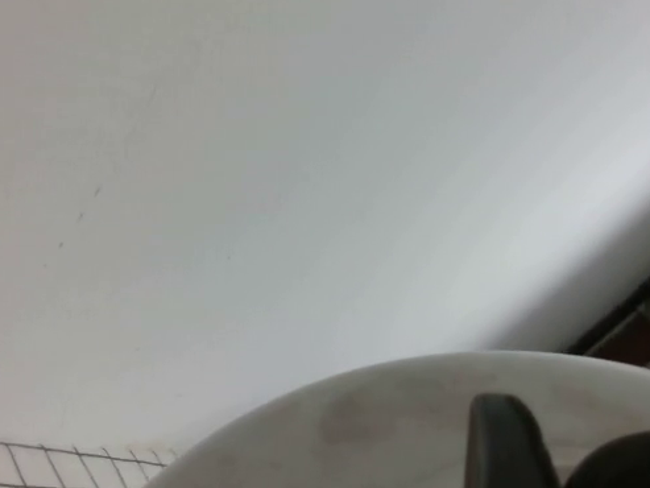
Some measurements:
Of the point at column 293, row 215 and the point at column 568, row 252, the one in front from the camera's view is the point at column 293, row 215.
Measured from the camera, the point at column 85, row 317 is 0.513 meters away.
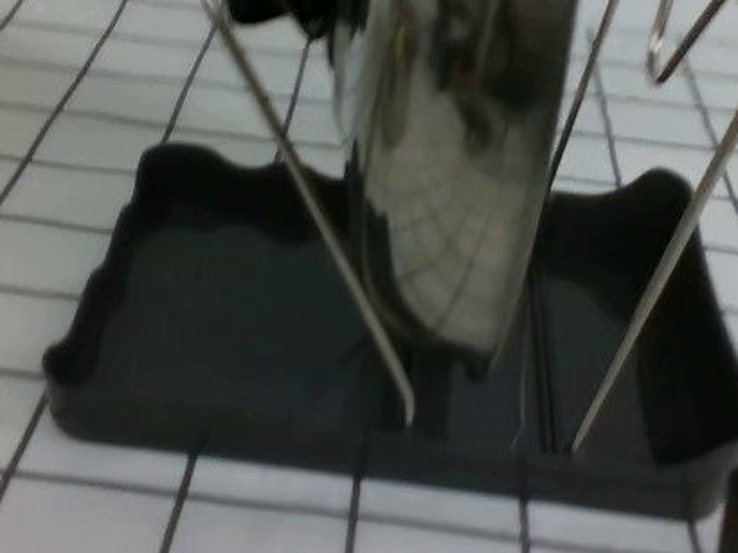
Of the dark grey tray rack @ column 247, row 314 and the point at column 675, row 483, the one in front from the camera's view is the point at column 675, row 483.
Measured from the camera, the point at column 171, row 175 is 0.406 meters away.
